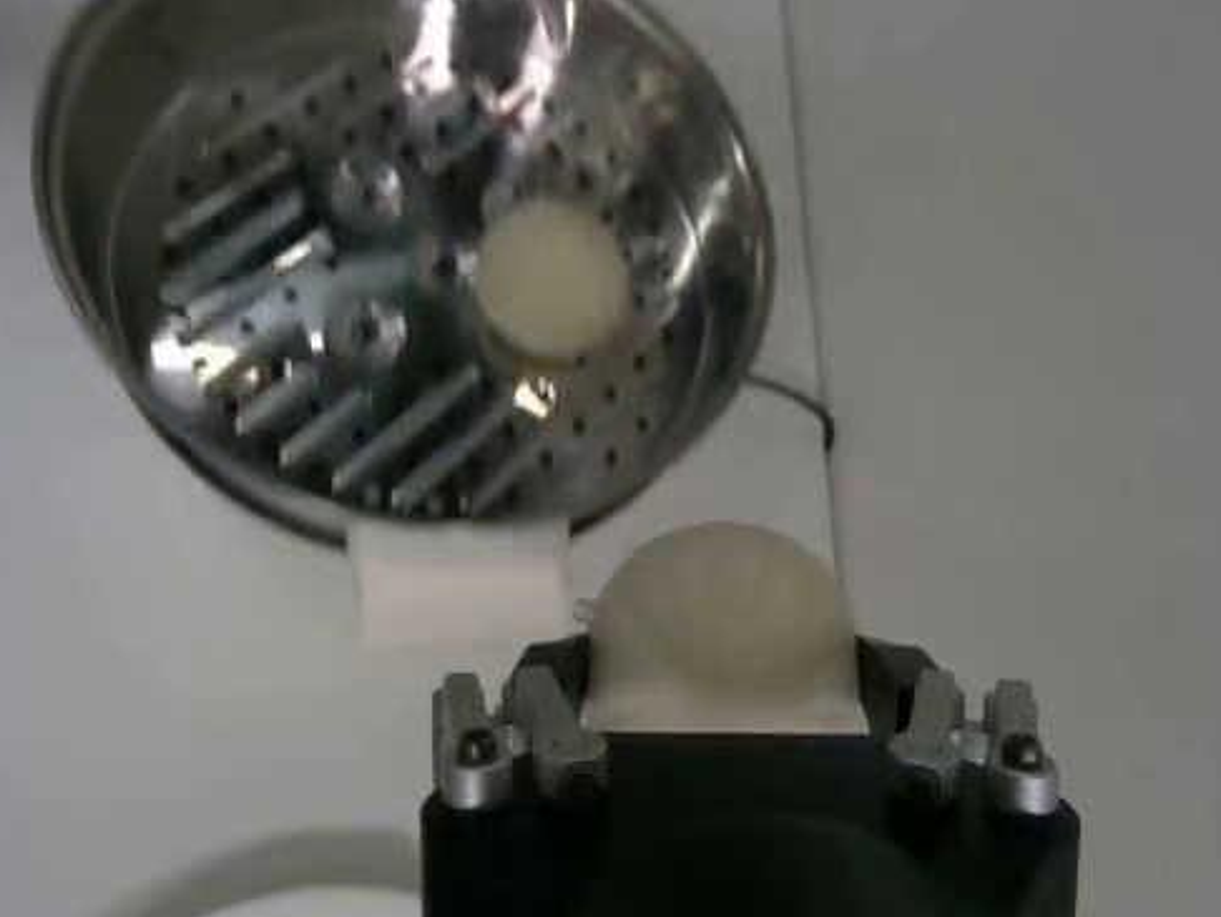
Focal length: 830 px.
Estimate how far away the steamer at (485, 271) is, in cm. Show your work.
Physical size ≈ 29.3 cm
Edge pixels: (56, 271), (772, 271)
Size in the image = 772 - 56 = 716 px
Distance = focal length · physical size / size in the image = 830 · 29.3 / 716 = 34.0 cm
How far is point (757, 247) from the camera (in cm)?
40.2
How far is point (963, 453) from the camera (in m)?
0.673
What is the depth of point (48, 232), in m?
0.303
